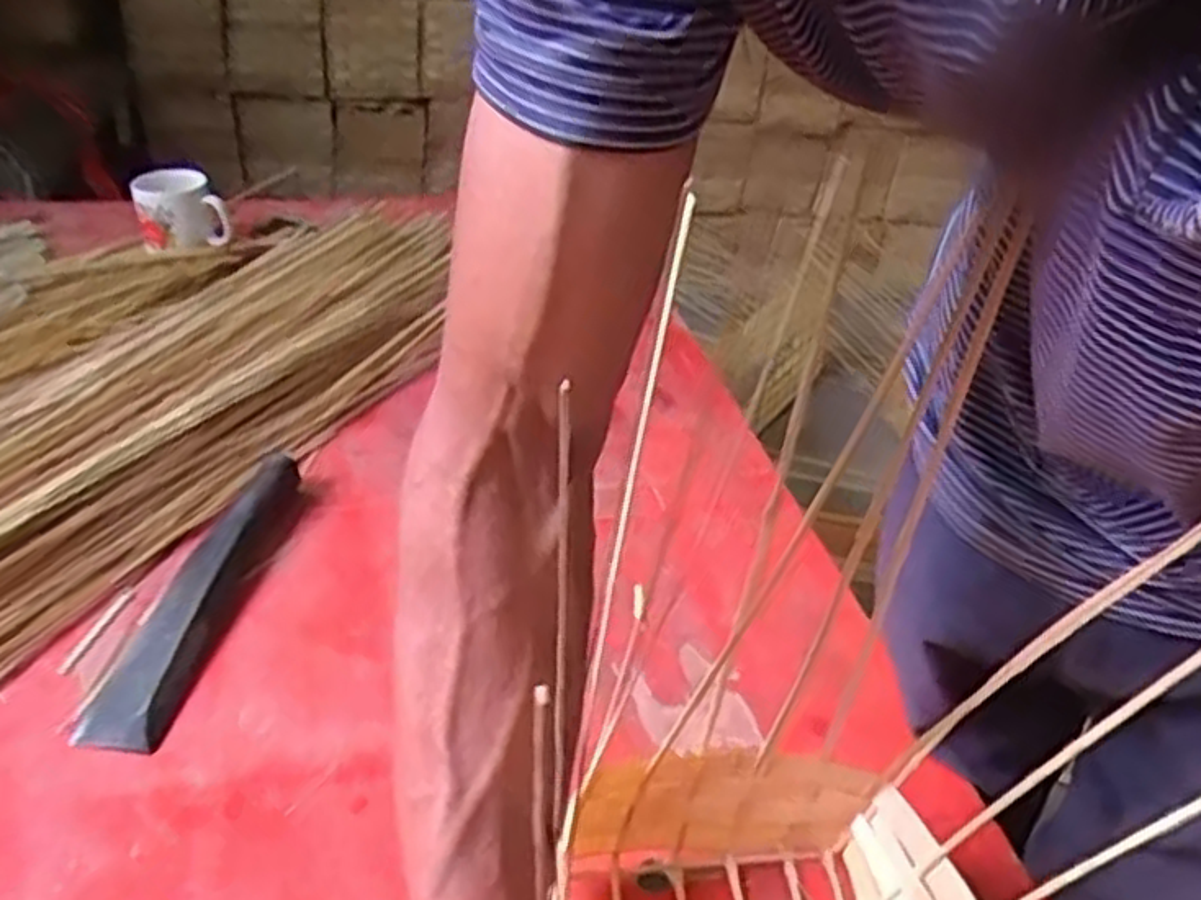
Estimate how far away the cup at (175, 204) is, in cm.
112.7
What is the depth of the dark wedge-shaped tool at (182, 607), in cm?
72.6
